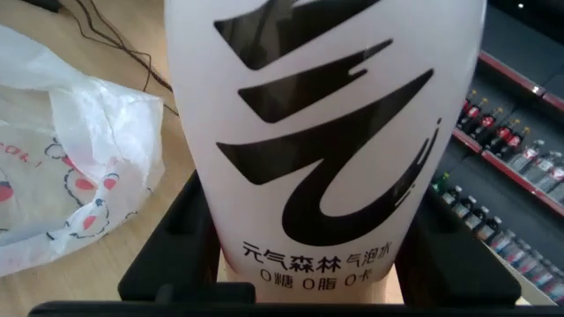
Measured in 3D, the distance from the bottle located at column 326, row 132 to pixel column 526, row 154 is 208.1 centimeters.
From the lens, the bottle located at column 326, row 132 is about 5.5 centimeters away.
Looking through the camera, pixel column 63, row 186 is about 27.7 centimeters away.
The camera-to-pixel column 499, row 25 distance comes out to 168.6 centimeters.
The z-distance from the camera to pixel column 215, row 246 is 8.9 centimeters.
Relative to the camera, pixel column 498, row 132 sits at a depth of 166.7 centimeters.
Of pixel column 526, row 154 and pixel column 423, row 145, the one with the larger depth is pixel column 526, row 154.
